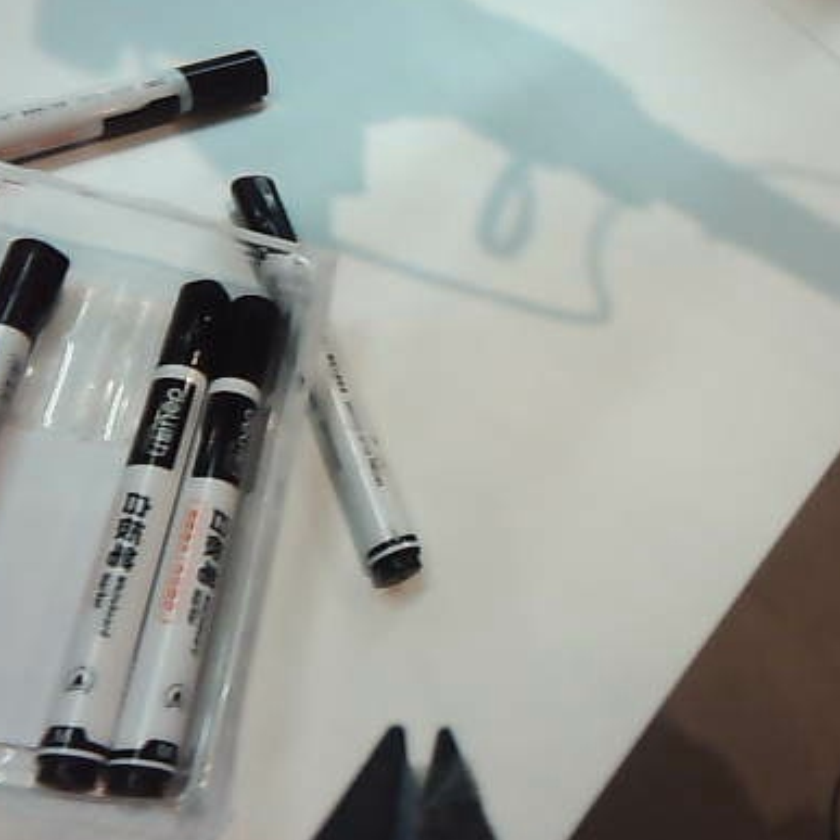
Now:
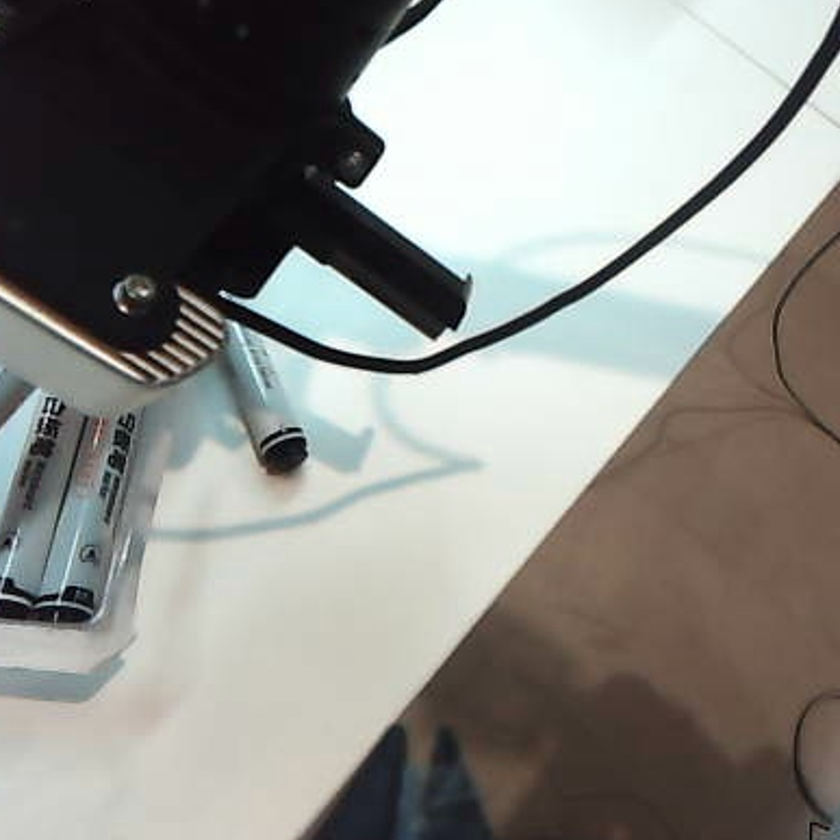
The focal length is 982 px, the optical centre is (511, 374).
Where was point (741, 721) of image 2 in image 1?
[780, 780]
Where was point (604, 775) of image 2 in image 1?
[636, 832]
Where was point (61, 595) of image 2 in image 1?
[140, 751]
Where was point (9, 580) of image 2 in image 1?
[79, 731]
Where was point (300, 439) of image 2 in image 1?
[413, 549]
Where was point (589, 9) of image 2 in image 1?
[717, 40]
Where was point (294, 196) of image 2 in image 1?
moved
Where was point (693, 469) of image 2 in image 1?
hidden
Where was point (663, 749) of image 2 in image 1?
[698, 807]
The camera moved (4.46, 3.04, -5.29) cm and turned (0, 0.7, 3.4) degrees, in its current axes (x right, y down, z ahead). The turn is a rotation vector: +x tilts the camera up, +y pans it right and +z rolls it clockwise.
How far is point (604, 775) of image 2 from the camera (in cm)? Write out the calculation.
Same point in image 1: (636, 832)
Lens distortion: small
Corrected for the turn = (636, 832) rotated by (0, -0.7, -3.4) degrees = (651, 823)
Parallax in y = 823 - 775 = 48 px
Pixels from centre = 823 - 374 = 449 px
Depth = (focal length * move down - pixels from centre * move ahead) / parallax = (982 * 3.04 - 449 * (-5.29)) / 48 = (2985.28 - (-2375.21)) / 48 = 5360.49 / 48 = 111.7 cm
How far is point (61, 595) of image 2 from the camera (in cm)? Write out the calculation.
Same point in image 1: (140, 751)
Lens distortion: small
Corrected for the turn = (140, 751) rotated by (0, -0.7, -3.4) degrees = (149, 775)
Parallax in y = 775 - 595 = 180 px
Pixels from centre = 775 - 374 = 401 px
Depth = (focal length * move down - pixels from centre * move ahead) / parallax = (982 * 3.04 - 401 * (-5.29)) / 180 = (2985.28 - (-2121.29)) / 180 = 5106.57 / 180 = 28.4 cm
